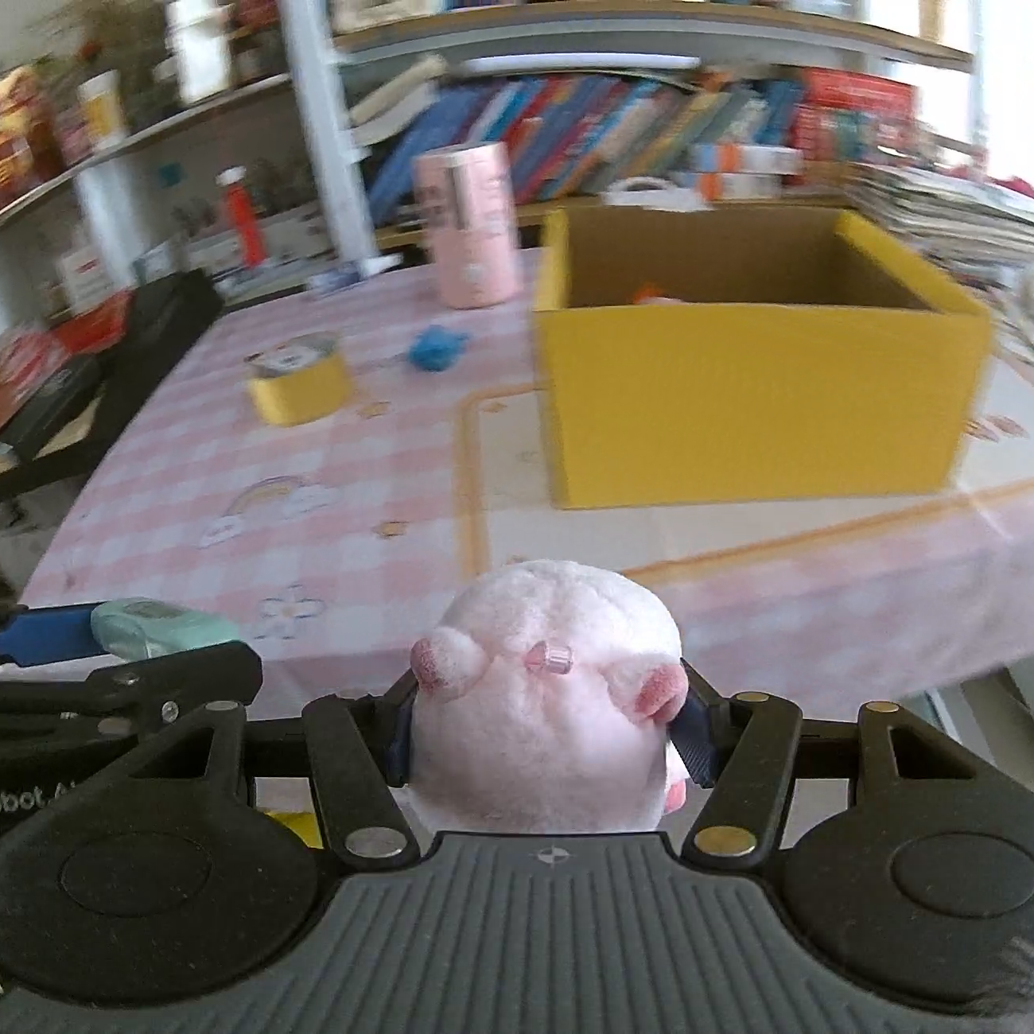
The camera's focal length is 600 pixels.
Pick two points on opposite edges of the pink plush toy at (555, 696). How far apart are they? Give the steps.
True size ≈ 4.6 cm
Edge pixels: (417, 695), (685, 698)
Apparent size = √((685 - 417)² + (698 - 695)²) = 268 px
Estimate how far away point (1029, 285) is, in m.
0.465
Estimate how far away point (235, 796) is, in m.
0.060
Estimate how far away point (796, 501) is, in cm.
31.4
